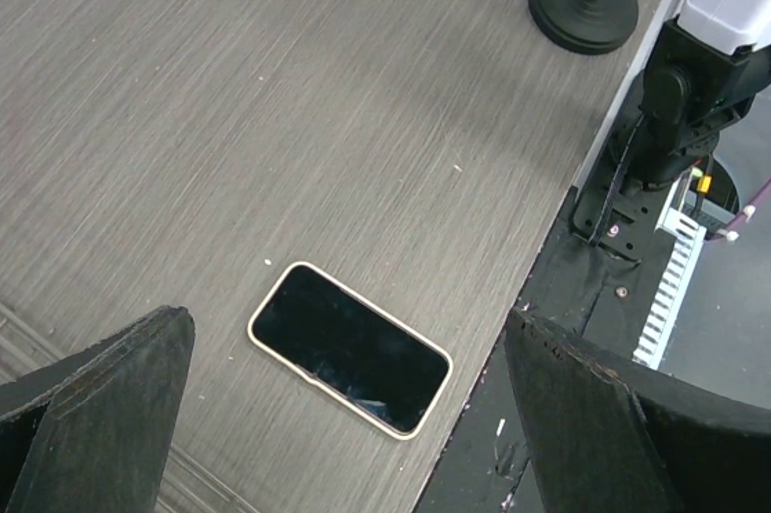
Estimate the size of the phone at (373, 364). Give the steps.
Actual span ≈ 15.0 cm
Endpoints: (267, 295), (434, 403)
Span in the image = √((434 - 267)² + (403 - 295)²) = 199 px
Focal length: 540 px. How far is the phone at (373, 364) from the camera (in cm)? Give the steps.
Depth = focal length · actual span / span in the image = 540 · 15.0 / 199 = 40.7 cm
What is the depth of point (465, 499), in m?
0.394
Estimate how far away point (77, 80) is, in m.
0.464
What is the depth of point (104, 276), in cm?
41.5
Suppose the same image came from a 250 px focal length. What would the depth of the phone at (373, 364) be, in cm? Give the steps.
Depth = focal length · actual span / span in the image = 250 · 15.0 / 199 = 18.8 cm
